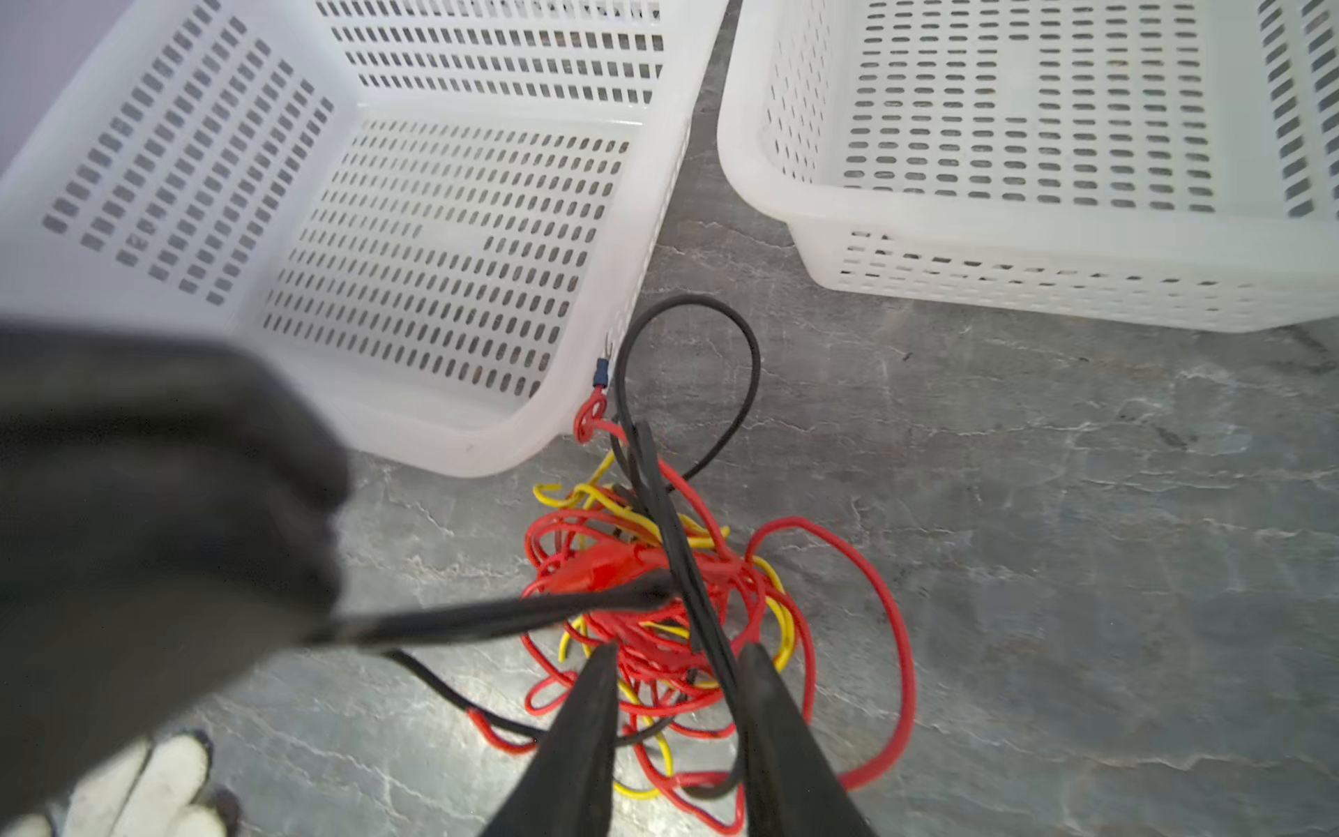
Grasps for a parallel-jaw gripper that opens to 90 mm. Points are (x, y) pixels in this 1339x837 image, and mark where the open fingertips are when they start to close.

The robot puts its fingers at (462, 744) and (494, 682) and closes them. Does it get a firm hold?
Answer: Yes

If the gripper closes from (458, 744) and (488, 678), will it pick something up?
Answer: Yes

